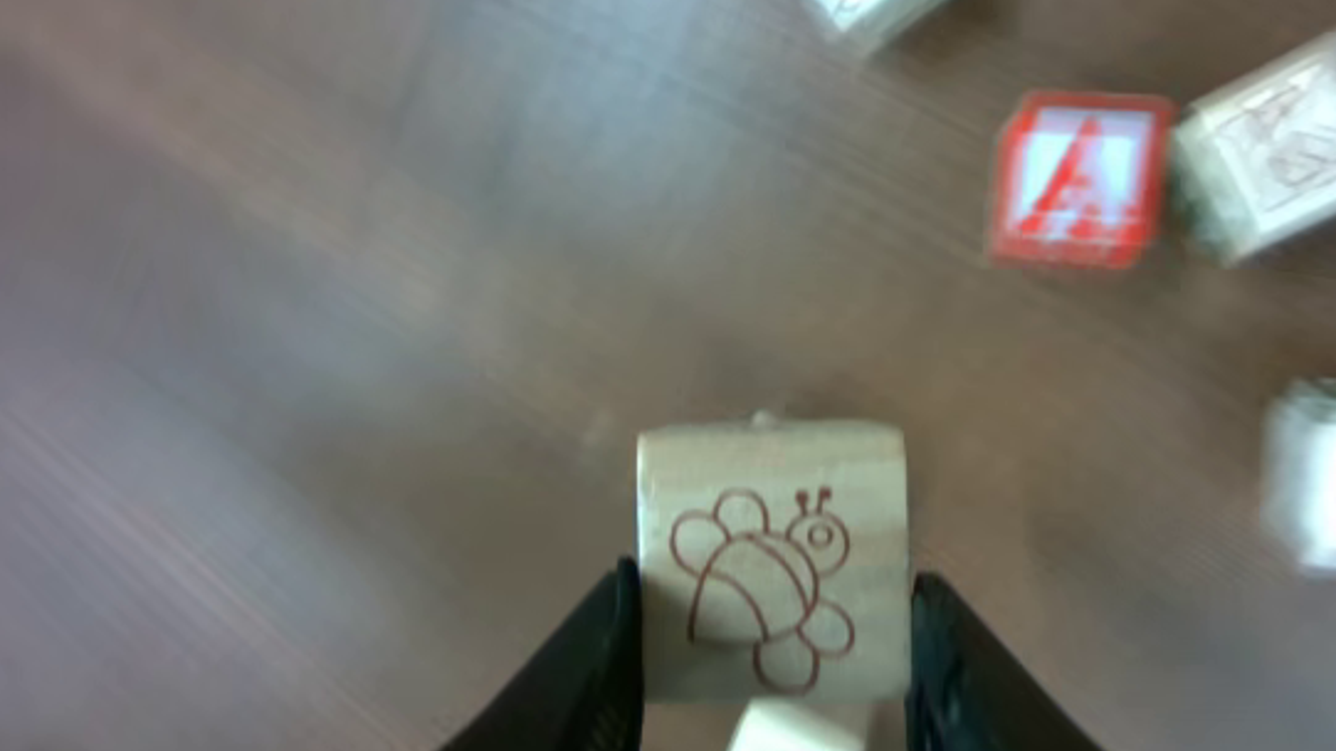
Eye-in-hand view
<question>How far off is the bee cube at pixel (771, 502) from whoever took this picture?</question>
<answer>8.8 cm</answer>
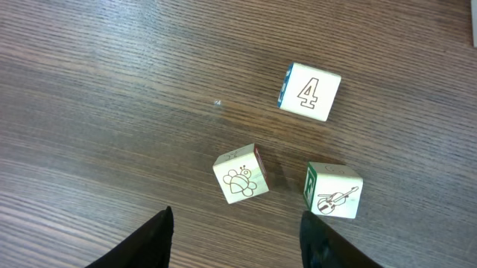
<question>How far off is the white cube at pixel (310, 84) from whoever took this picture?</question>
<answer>14.7 cm</answer>
